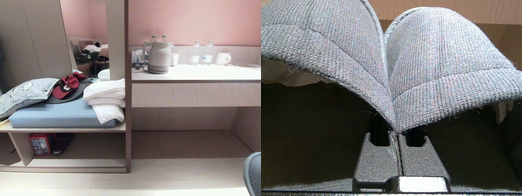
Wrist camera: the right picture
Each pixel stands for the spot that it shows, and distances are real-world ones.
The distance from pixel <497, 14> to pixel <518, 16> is 2.8 inches.
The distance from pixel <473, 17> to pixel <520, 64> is 23.7 inches.
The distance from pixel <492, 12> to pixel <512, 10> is 2.4 inches.
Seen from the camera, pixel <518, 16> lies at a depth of 25.4 inches.
